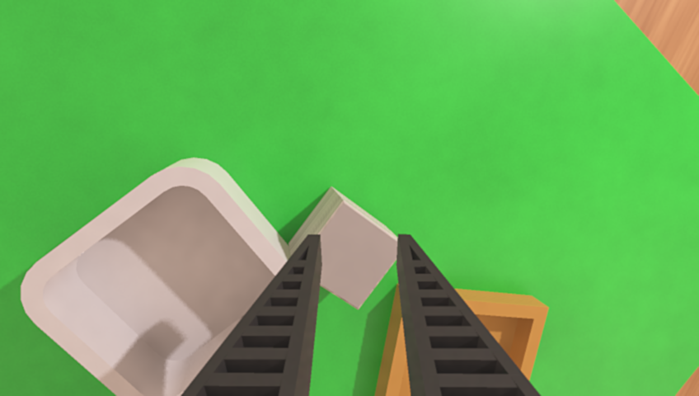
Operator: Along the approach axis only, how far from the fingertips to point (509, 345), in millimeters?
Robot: 45
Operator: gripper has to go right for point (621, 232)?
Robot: Yes.
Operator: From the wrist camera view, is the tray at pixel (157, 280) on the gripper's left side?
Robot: Yes.
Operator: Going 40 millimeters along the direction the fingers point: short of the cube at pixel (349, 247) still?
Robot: No.
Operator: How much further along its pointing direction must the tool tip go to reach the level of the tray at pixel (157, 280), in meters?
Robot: 0.025
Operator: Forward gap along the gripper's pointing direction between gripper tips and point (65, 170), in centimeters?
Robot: 3.7
